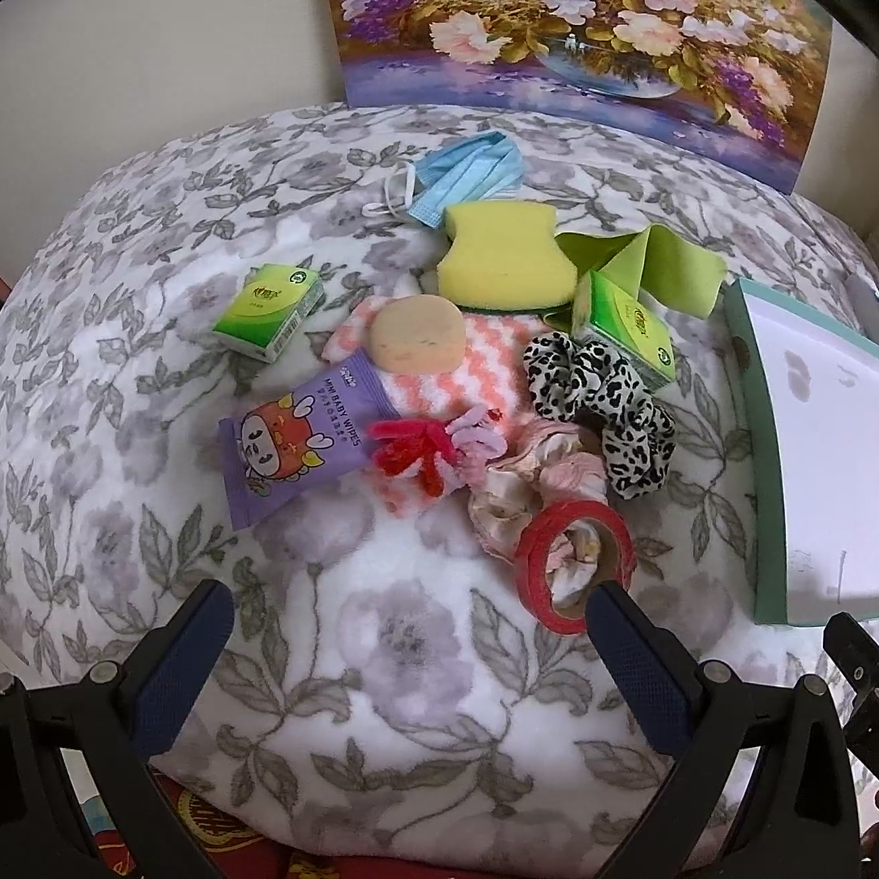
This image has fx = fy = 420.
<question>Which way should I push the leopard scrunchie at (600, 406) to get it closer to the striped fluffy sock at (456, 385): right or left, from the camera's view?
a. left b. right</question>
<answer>a</answer>
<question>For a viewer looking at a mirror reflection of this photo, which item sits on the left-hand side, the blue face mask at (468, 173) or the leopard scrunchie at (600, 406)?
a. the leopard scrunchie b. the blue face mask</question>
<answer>a</answer>
